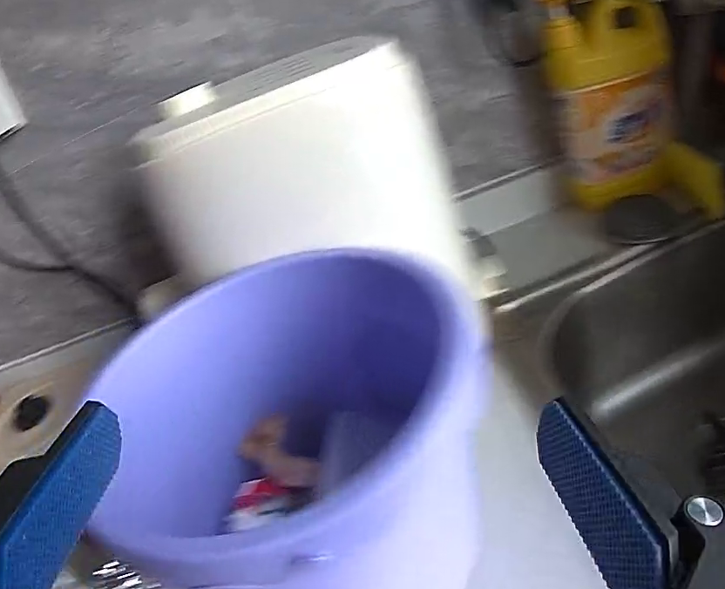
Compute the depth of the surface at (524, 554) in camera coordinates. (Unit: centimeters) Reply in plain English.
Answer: From where the picture was taken, the surface at (524, 554) is about 27.4 centimeters away.
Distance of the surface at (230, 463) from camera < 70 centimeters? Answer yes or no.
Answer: yes
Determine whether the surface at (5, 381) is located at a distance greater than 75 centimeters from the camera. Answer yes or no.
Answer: no
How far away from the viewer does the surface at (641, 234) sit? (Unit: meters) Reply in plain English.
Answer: Seen from the camera, the surface at (641, 234) lies at a depth of 0.474 meters.
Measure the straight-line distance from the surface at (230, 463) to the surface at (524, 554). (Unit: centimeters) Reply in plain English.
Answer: A straight line from the surface at (230, 463) to the surface at (524, 554) would be 18.9 centimeters long.
